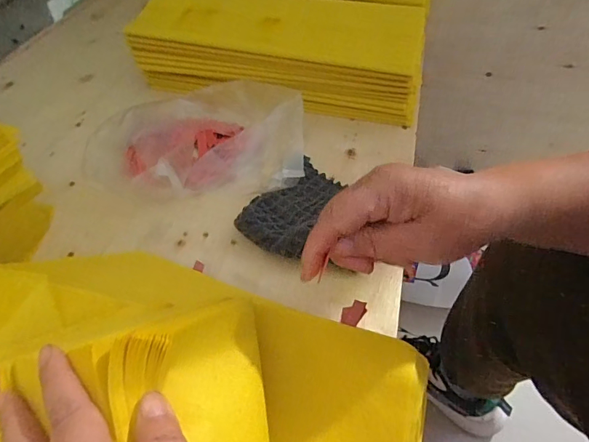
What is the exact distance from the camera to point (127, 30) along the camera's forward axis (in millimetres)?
509

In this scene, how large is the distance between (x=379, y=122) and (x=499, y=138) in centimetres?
41.5

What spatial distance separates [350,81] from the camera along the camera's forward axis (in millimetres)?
492

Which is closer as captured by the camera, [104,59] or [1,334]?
[1,334]

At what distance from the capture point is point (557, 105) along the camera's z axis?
74.6 centimetres

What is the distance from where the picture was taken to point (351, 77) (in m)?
0.49

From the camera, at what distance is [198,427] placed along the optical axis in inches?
8.13

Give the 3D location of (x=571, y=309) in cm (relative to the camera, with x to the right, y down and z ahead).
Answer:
(25.7, 8.1, 39.7)

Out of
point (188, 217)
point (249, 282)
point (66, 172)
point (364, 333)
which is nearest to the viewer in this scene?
point (364, 333)

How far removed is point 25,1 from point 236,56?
0.53m

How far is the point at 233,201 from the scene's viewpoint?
0.42 m

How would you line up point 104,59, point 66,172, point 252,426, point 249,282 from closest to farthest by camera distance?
point 252,426 → point 249,282 → point 66,172 → point 104,59

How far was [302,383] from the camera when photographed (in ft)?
0.92

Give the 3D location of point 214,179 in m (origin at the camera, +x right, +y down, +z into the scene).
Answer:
(-0.083, -0.044, 0.419)

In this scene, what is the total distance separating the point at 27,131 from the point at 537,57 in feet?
2.56

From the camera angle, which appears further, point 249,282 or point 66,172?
point 66,172

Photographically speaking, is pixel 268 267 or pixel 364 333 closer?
pixel 364 333

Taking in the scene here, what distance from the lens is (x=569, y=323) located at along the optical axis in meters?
0.40

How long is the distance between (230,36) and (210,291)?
12.83 inches

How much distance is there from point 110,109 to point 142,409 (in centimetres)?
44.7

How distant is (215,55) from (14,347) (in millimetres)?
390

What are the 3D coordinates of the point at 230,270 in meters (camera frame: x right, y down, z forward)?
(-0.061, 0.046, 0.387)

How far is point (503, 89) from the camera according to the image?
745 mm
